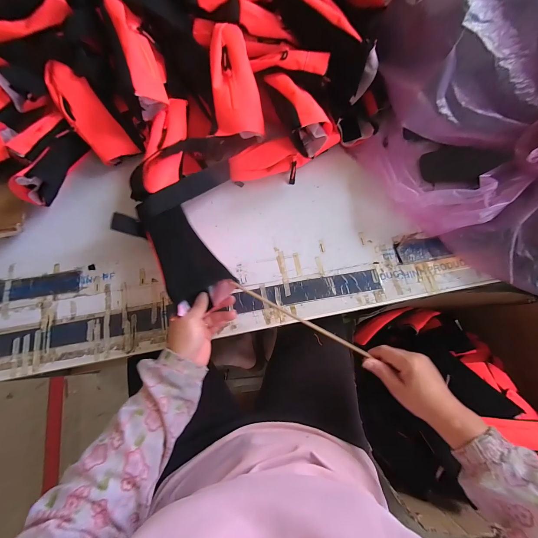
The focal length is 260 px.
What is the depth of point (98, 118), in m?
0.491
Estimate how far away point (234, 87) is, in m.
0.466
